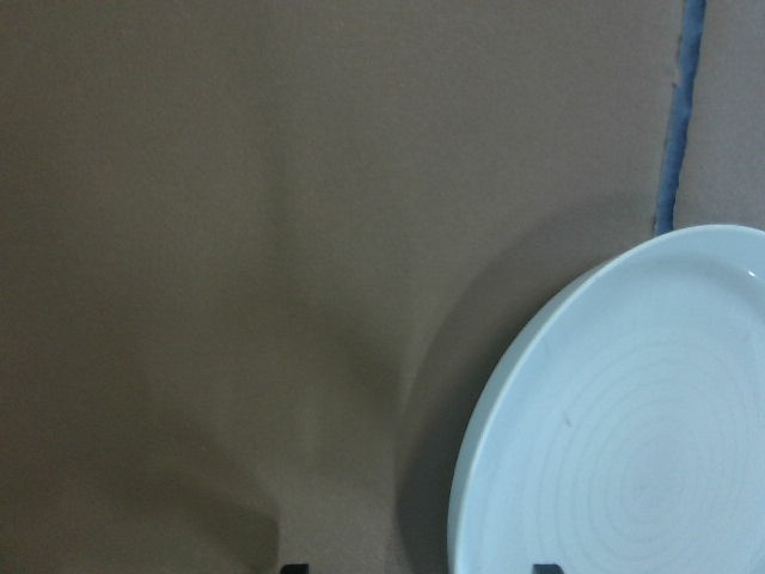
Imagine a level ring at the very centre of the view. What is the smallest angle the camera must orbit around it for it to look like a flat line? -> around 68 degrees
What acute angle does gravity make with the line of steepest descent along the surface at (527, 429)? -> around 89 degrees
